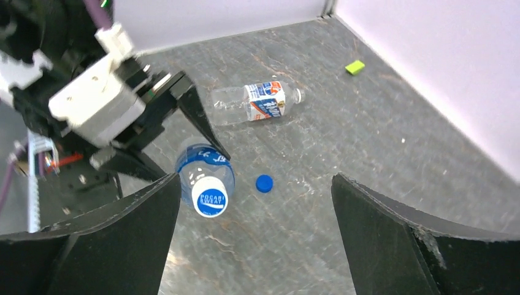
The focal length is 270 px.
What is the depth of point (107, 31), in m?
0.164
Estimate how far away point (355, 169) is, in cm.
50.9
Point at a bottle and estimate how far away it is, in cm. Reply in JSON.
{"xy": [264, 101], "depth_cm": 50.7}
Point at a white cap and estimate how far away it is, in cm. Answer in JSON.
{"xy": [208, 192], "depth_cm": 22.5}
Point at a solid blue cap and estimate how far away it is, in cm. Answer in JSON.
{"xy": [264, 180], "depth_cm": 46.4}
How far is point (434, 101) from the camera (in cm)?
64.1
